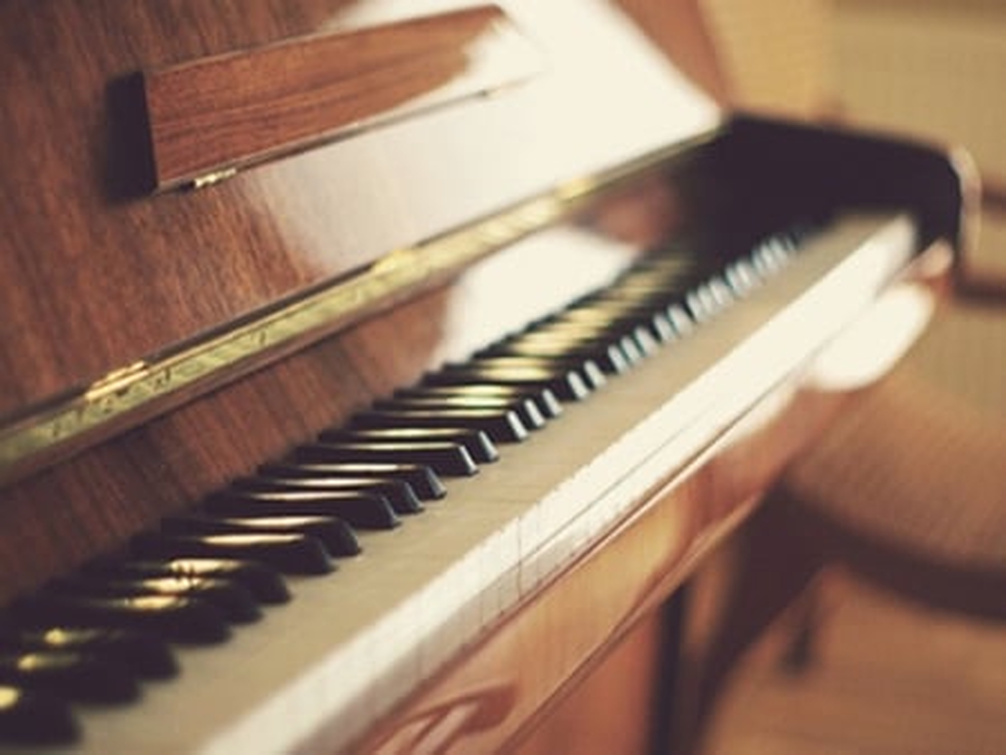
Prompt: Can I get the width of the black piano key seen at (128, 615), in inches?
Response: 0.4in

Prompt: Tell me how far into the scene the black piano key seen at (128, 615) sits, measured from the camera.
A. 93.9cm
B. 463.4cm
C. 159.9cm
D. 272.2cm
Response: A

